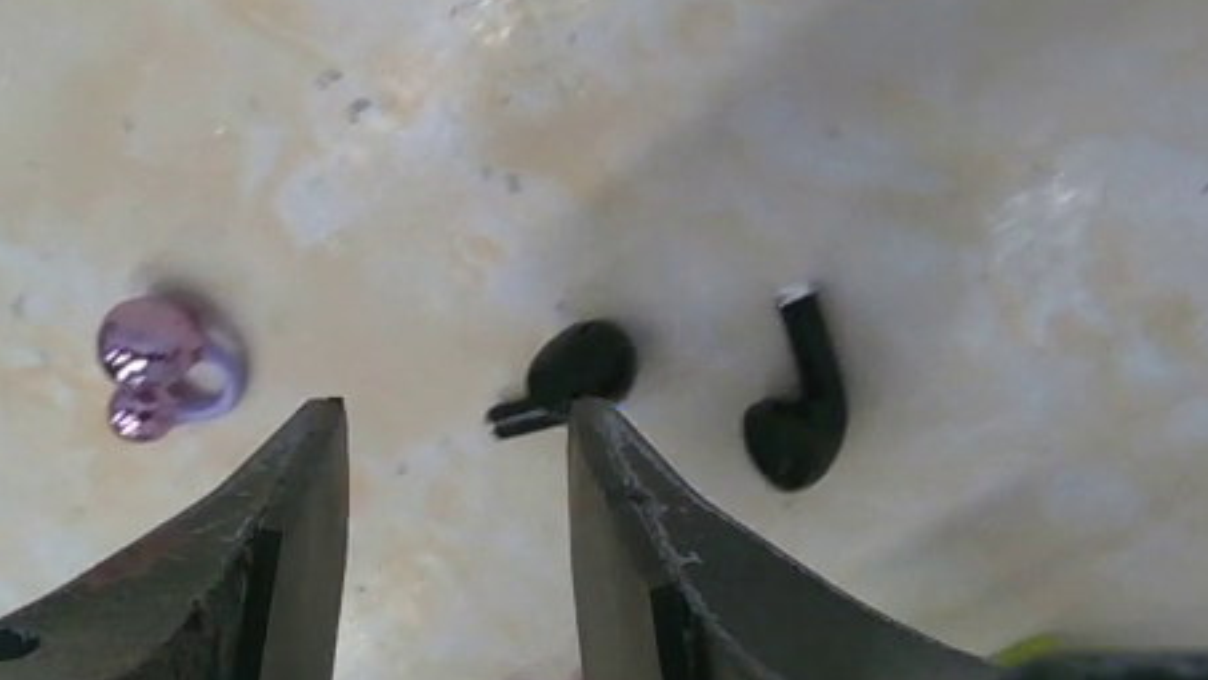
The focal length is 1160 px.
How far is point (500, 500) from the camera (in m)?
0.207
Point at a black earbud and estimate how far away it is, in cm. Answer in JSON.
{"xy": [798, 422], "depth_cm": 17.6}
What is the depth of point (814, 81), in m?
0.163
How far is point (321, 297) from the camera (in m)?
0.204
